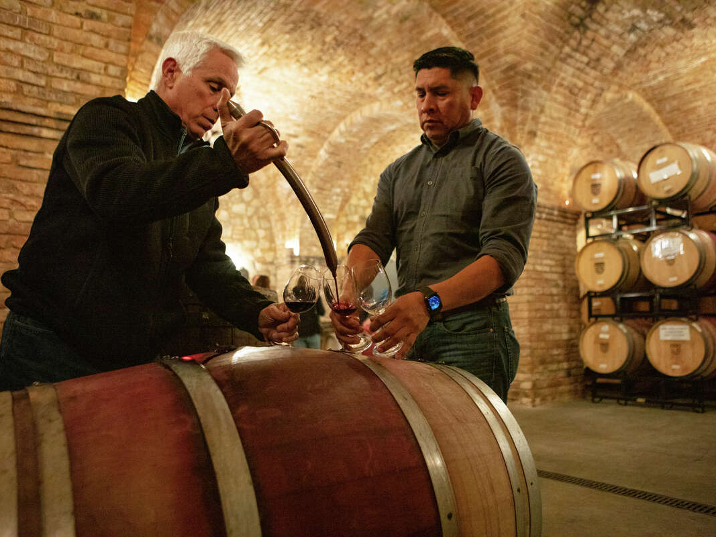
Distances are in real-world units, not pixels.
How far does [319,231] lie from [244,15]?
19.9 ft

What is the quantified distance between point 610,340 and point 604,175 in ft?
7.30

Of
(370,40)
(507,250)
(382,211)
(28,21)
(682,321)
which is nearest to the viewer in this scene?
(507,250)

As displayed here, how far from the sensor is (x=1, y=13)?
3.58 m

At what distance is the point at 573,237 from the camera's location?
7572 millimetres

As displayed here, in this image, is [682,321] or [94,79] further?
[682,321]

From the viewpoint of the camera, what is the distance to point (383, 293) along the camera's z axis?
1.57 m

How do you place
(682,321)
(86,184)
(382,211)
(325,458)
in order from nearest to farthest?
(325,458) → (86,184) → (382,211) → (682,321)

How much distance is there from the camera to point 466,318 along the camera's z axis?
5.49ft

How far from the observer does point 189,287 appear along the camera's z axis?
6.81ft

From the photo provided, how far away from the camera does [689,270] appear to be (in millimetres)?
5984

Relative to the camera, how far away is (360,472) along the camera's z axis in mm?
1008

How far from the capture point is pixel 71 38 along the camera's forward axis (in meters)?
3.80

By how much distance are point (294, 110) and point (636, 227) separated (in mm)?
6045

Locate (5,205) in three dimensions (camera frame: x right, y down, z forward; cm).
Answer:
(-240, -43, 343)

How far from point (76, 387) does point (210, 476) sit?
1.19 ft

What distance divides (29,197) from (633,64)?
25.9ft

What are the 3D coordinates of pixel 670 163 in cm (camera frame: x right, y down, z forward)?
(397, -133, 640)

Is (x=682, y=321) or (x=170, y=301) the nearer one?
(x=170, y=301)

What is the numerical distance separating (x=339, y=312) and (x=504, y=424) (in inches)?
21.3

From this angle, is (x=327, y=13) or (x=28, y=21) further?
(x=327, y=13)

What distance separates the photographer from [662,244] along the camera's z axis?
6277mm

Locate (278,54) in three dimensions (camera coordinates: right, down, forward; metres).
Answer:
(-1.19, -3.23, 7.61)
